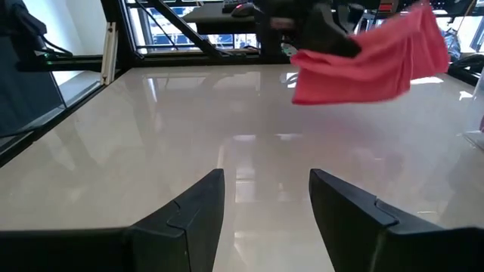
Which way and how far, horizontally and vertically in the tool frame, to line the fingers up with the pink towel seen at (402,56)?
Right: 150mm; up: 45mm

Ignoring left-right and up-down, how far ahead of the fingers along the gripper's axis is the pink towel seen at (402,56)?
175mm

